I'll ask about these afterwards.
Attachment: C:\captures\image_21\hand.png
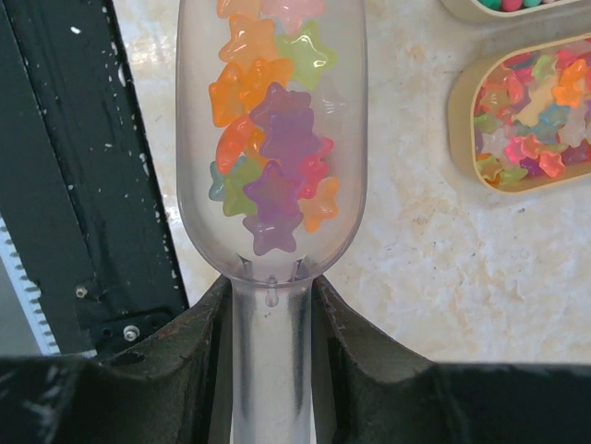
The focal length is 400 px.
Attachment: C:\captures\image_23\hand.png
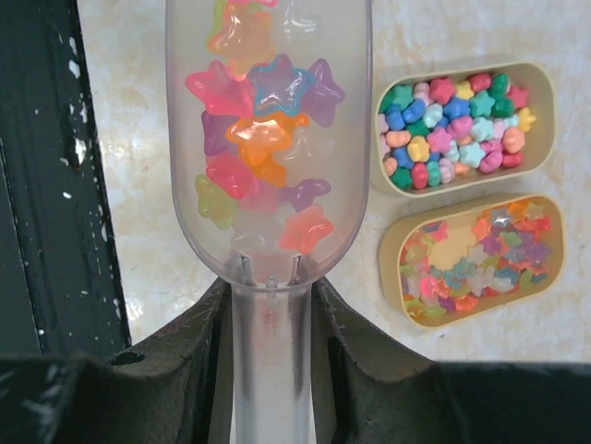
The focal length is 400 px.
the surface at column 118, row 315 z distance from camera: 0.32 meters
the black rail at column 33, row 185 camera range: 0.29 meters
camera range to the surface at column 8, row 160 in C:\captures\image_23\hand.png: 0.29 meters
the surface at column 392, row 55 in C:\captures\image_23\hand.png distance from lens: 0.37 meters
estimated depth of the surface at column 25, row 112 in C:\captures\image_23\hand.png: 0.29 meters
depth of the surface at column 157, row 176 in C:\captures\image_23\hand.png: 0.32 meters
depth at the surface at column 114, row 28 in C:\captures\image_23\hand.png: 0.30 meters
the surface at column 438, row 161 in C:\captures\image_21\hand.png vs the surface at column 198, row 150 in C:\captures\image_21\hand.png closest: The surface at column 198, row 150 in C:\captures\image_21\hand.png
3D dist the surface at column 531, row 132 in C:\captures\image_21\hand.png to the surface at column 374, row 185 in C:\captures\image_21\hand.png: 0.13 meters
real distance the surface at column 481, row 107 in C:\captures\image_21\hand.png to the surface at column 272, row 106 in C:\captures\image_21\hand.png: 0.24 meters
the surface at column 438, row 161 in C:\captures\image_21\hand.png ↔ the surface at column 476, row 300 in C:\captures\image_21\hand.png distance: 0.15 meters
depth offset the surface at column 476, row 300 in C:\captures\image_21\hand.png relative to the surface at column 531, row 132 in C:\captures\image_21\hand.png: 0.07 meters
